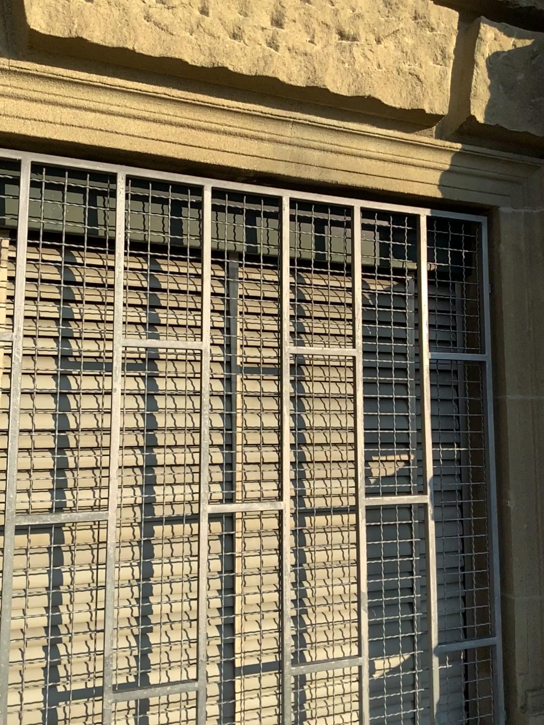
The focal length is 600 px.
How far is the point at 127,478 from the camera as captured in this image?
1.37 meters

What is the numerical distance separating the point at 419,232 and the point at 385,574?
91 cm

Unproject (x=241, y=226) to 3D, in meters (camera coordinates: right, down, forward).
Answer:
(-0.07, -0.31, 1.47)

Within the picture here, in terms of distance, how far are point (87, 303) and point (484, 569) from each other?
122 cm

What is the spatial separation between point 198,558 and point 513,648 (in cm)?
82

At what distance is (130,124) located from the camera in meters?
1.29

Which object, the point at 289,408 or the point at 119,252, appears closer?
the point at 119,252

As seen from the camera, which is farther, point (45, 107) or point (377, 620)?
point (377, 620)

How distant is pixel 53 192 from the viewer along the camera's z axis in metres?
1.32

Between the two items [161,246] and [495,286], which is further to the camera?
[495,286]

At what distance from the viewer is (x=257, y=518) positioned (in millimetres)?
1473

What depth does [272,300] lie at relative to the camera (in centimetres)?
153

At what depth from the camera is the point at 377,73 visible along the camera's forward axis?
4.73ft

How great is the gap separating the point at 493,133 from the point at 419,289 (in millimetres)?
455

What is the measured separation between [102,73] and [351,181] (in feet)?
2.03

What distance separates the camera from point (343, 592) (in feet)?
4.78

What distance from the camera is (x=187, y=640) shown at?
4.50 feet

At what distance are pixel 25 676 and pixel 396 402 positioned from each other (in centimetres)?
109

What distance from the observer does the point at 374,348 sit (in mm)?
1629

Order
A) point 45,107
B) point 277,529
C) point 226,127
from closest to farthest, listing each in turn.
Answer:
point 45,107
point 226,127
point 277,529

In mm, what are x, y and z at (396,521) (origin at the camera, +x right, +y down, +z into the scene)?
(336, 445, 1606)

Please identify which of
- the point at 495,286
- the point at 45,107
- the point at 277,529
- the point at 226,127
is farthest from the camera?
the point at 495,286

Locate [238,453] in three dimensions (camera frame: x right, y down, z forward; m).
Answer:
(-0.08, 0.24, 1.47)
